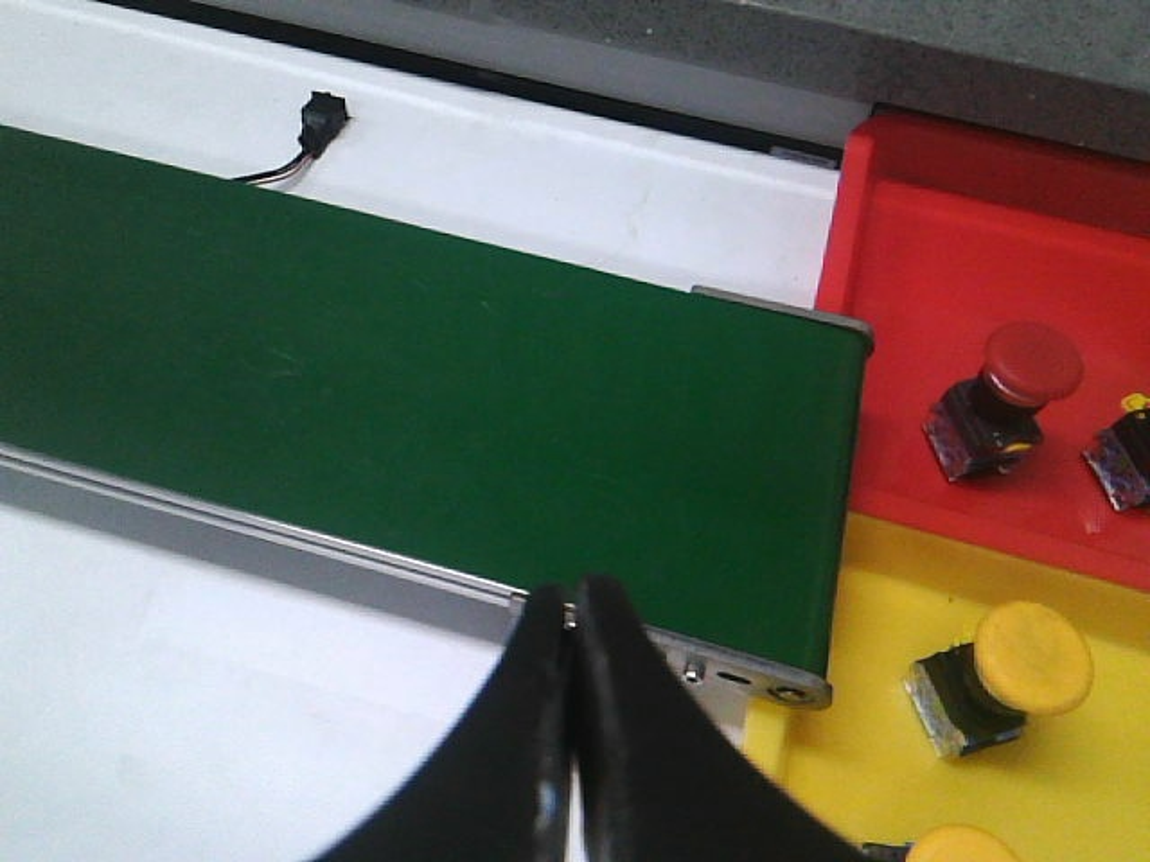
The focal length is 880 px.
| more distant: the yellow tray at (1064, 791) or the red tray at (967, 228) | The red tray |
| the red-capped button at (1032, 369) breadth | 3.7 centimeters |
| greater camera distance (the small black connector at (326, 112), the red-capped button at (1032, 369)) | The small black connector |
| depth to the yellow-capped button at (1032, 656) | 29.6 centimeters |
| grip width for the yellow-capped button at (1032, 656) | 3.9 centimeters |
